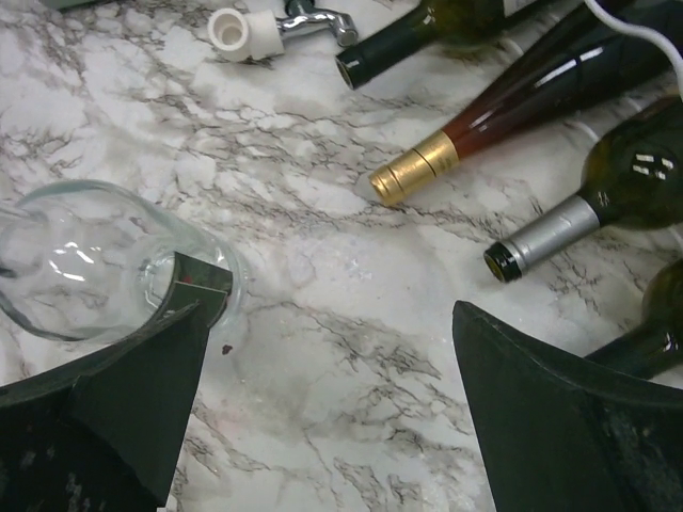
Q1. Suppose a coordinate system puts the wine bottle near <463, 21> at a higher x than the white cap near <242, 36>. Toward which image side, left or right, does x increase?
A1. Right

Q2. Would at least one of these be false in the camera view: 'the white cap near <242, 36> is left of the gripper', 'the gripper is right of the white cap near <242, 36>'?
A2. No

